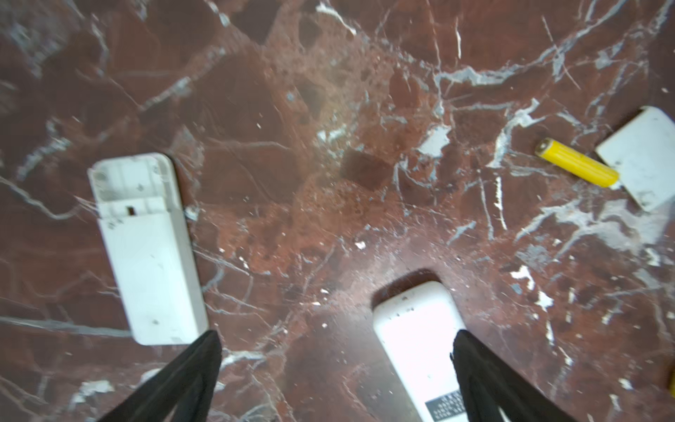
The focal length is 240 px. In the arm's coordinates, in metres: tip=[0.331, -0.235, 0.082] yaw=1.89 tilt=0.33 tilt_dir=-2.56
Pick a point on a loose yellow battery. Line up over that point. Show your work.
Loose yellow battery: pixel (576, 168)
Going straight down, the gripper lands at: (343, 269)
Offset right in the picture ≈ 0.135 m
Offset up in the picture ≈ 0.066 m
Picture right, in the arm's axes = (cos(yaw), sin(yaw)) = (cos(1.89), sin(1.89)) = (-0.314, 0.949)
Picture up, in the arm's axes = (-sin(yaw), cos(yaw)) = (-0.949, -0.314)
Move = offset right * picture right + offset up * picture up = 0.135 * (-0.314, 0.949) + 0.066 * (-0.949, -0.314) = (-0.105, 0.107) m
Goal = tip + move = (0.331, -0.235) + (-0.105, 0.107) = (0.226, -0.128) m
Length of the move = sqrt((-0.105)^2 + 0.107^2) = 0.150 m
Lined up before the move (within 0.02 m)? 0.150 >= 0.02, so no
